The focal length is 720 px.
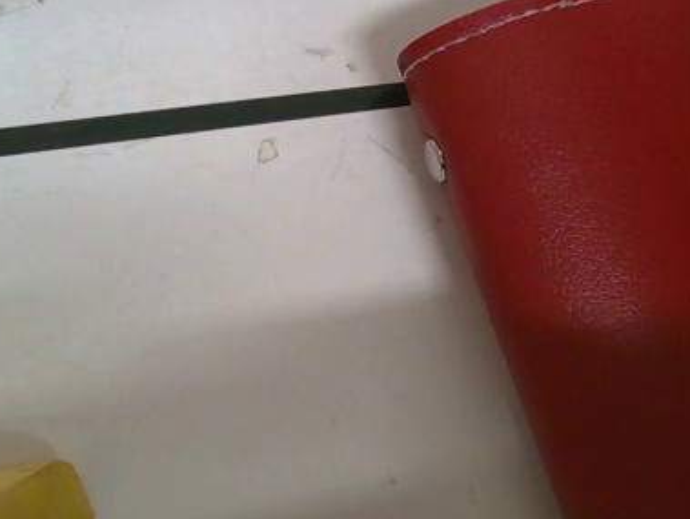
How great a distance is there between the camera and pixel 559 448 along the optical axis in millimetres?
98

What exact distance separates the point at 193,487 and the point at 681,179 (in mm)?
80

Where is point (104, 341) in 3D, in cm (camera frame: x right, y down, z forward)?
(-3.2, 1.1, 10.1)

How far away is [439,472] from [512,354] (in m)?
0.021

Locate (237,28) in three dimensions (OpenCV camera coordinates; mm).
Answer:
(-16, -35, 109)

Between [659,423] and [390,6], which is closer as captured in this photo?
[659,423]

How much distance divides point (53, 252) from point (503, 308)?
0.204ft

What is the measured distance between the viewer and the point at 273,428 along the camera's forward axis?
0.103 metres

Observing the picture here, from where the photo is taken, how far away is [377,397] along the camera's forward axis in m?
0.106

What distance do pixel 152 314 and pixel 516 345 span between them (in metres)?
0.051

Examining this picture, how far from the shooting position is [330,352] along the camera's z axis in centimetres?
10.6

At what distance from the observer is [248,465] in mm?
102

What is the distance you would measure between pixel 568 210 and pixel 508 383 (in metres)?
0.030

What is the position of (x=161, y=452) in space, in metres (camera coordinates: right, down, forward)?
(-0.025, 0.026, 0.100)

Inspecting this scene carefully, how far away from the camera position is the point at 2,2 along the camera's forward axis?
104 mm

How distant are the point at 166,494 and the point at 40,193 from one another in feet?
0.145

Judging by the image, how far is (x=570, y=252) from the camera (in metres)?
0.095

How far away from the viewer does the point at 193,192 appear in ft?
0.346

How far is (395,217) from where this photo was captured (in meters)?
0.110
